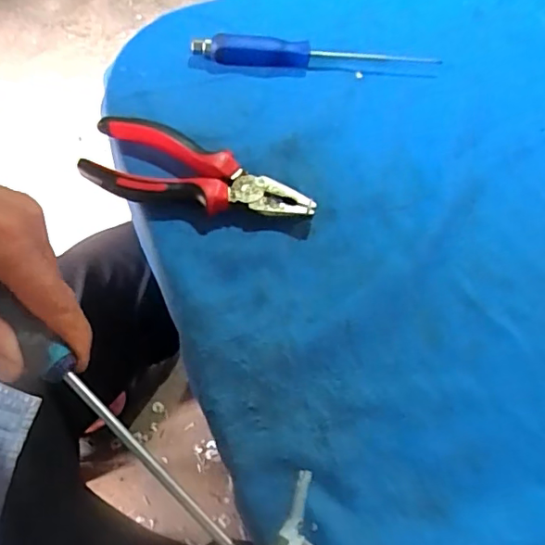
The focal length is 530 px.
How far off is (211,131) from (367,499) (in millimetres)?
263

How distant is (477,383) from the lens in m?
0.330

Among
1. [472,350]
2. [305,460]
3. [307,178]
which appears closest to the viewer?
[305,460]

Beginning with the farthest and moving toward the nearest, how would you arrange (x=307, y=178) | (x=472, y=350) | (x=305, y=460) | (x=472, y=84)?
(x=472, y=84) > (x=307, y=178) > (x=472, y=350) > (x=305, y=460)

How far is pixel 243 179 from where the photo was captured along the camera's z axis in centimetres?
35.1

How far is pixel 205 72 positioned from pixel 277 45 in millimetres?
59

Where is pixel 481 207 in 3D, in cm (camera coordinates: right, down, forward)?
(14.3, -4.5, 37.8)

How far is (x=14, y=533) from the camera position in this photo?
37.2 centimetres

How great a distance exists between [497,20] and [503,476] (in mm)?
358

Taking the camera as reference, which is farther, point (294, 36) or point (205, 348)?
point (294, 36)

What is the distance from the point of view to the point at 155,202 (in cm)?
34.7

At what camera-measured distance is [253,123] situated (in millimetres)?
389

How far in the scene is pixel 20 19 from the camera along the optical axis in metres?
1.262

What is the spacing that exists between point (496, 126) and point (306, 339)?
0.750ft

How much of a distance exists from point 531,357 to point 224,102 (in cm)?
27.2

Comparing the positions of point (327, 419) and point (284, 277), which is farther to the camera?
point (284, 277)

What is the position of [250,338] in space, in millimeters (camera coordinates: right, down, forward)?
(-14, 40, 321)

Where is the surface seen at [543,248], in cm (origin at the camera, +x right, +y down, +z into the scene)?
(18.1, -1.6, 37.0)

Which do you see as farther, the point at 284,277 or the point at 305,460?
the point at 284,277

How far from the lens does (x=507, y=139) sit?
40.7 centimetres

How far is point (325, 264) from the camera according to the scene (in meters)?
0.349

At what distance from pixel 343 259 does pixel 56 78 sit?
1.165 metres

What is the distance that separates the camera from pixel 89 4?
1.305 metres
